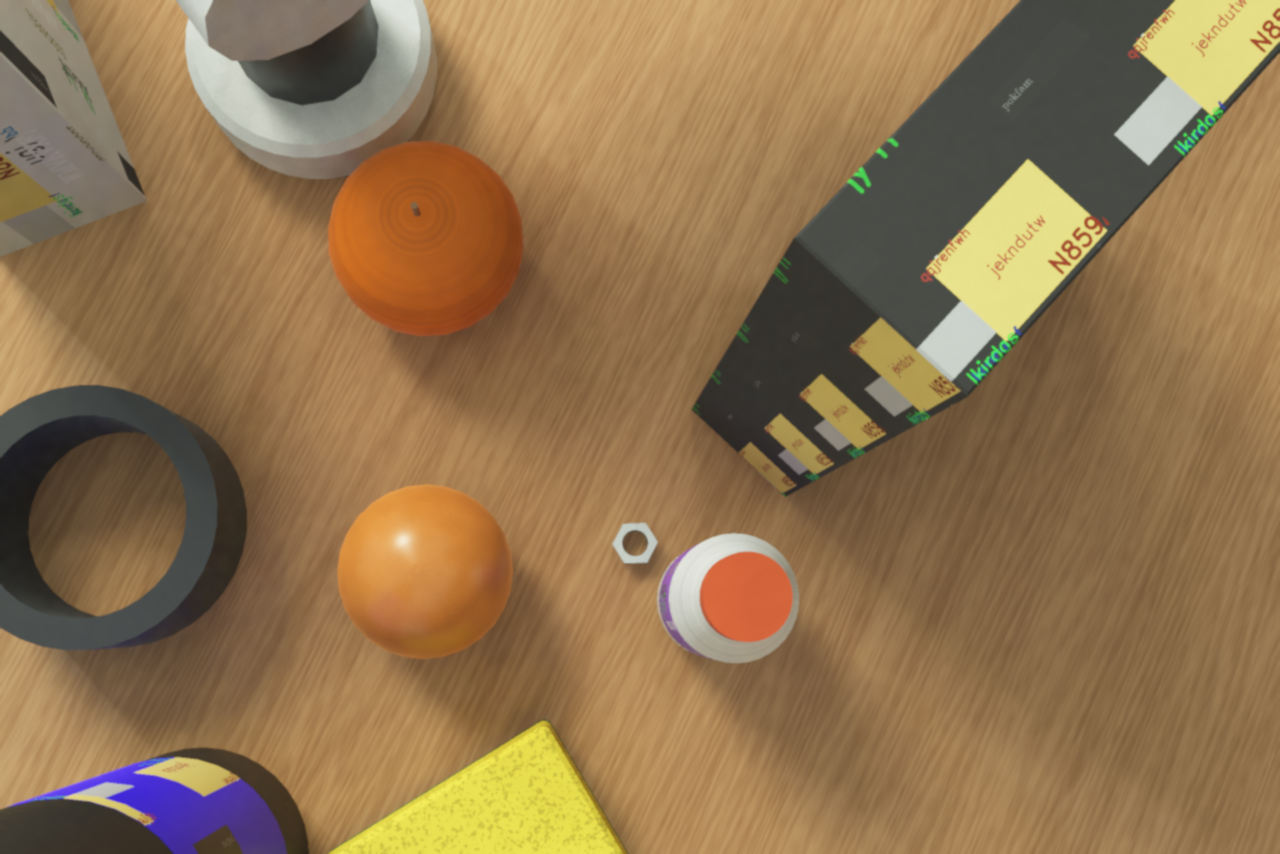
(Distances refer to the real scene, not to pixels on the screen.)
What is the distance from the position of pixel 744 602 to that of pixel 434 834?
0.507 ft

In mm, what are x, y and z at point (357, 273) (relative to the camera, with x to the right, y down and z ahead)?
(-107, -58, 515)

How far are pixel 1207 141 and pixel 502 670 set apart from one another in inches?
15.13

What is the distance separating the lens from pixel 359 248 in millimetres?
510

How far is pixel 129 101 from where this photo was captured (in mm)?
579

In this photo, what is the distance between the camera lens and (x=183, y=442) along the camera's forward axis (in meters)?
0.512

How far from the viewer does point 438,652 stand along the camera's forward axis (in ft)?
1.671

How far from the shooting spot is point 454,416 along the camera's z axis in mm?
567

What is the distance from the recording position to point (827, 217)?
1.030ft

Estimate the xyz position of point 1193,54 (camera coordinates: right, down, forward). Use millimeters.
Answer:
(132, -89, 324)

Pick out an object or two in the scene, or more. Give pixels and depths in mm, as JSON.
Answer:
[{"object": "ball", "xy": [425, 571], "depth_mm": 492}, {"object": "box", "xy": [975, 221], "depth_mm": 316}]

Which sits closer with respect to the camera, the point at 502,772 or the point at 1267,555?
the point at 502,772

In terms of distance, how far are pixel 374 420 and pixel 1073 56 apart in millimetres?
334

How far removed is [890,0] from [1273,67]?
0.175m

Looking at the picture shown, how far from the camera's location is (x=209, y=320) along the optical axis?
0.568 metres

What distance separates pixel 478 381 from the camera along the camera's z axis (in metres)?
0.570

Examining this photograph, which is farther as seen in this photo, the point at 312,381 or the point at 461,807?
the point at 312,381

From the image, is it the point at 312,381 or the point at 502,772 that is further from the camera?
the point at 312,381
